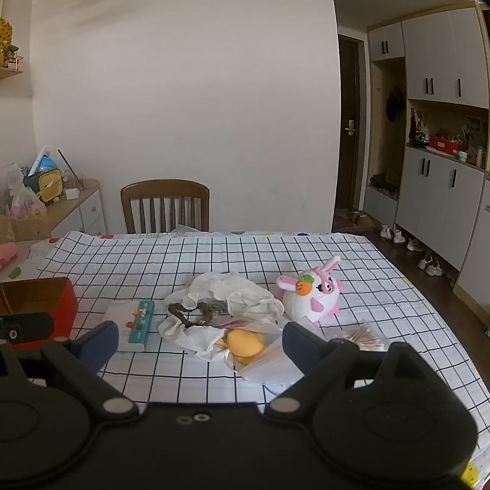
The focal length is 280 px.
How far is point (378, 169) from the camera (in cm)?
267.5
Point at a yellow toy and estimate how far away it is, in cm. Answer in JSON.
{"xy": [245, 344], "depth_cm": 38.7}
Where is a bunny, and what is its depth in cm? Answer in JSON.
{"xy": [313, 295], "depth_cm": 41.5}
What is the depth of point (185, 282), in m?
0.59
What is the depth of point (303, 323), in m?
0.43
